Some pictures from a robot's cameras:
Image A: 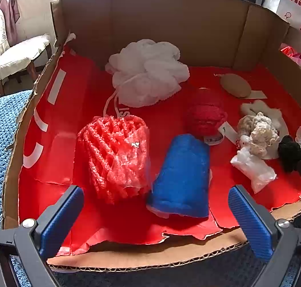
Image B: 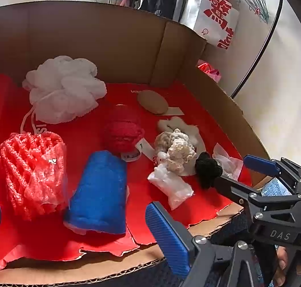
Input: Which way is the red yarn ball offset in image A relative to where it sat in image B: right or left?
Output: Right
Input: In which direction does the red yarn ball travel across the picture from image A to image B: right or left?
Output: Left
